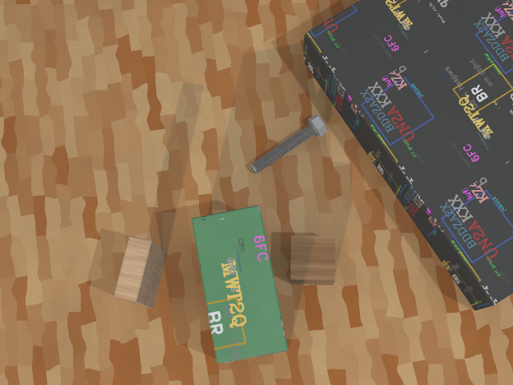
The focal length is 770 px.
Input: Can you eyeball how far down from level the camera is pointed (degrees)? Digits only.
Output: 77
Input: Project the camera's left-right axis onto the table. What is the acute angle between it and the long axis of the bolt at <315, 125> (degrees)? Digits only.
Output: 35
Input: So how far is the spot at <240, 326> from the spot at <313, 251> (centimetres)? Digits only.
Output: 7.0
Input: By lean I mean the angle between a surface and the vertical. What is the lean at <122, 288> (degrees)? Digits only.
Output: 90
